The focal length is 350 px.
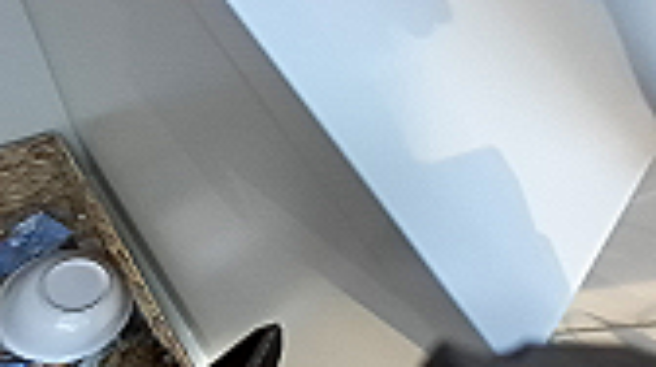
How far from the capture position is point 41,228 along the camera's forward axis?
1.655 ft

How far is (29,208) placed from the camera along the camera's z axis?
0.517 m

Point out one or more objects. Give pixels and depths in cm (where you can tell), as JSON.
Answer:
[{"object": "woven mat", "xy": [60, 197], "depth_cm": 53.1}, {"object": "white bowl", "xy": [60, 306], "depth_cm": 44.3}, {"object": "big flat white panel", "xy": [470, 146]}]

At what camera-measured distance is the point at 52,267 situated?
45.7 cm

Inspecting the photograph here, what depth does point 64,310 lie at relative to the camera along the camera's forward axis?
0.443 metres

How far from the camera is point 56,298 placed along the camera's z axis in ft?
1.459

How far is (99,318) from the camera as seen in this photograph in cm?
45.9

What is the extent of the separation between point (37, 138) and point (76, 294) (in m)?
0.220

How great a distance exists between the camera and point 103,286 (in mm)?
468

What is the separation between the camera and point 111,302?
47.1 centimetres

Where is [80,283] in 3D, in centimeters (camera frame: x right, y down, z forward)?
(-32.2, 11.9, 46.1)

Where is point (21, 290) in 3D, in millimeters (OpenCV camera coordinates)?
(-383, 124, 441)

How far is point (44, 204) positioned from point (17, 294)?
14.6 cm
